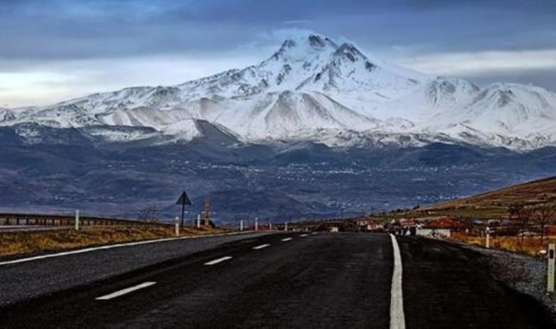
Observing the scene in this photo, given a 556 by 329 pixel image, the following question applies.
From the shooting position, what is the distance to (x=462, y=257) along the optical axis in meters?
26.8

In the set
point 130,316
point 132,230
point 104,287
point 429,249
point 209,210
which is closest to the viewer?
point 130,316

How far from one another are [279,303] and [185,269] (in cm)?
536

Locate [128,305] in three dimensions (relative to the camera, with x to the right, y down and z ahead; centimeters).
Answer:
(-204, 193, 1411)

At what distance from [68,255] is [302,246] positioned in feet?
26.2

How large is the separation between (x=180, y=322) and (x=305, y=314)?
1899 mm

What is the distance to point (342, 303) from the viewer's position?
49.2 ft

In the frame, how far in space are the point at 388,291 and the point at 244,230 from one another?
5685 centimetres

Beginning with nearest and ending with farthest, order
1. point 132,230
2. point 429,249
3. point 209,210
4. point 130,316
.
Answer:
point 130,316
point 429,249
point 132,230
point 209,210

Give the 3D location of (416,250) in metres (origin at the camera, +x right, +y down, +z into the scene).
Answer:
(3.89, 2.42, 29.08)

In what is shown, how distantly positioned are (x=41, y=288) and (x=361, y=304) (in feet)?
16.2

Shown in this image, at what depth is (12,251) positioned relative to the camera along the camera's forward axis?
26.1m

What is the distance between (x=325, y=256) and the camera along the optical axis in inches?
955

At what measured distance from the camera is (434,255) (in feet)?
88.1

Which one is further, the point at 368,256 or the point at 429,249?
the point at 429,249

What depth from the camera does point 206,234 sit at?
1916 inches

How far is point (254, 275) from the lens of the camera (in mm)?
18875

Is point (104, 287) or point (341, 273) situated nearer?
point (104, 287)

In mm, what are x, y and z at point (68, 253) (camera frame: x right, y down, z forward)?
(-4797, 2032, 23656)

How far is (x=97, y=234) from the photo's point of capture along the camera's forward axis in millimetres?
35719

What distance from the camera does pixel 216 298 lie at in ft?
49.7

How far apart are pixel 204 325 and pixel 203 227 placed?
49085 millimetres
